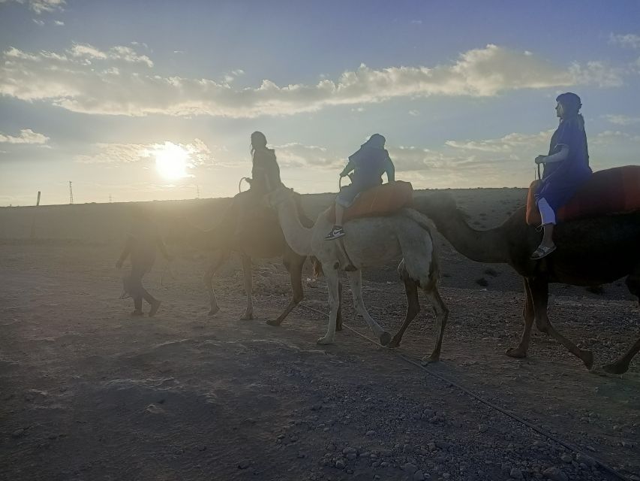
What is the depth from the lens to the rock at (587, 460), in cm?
370.3
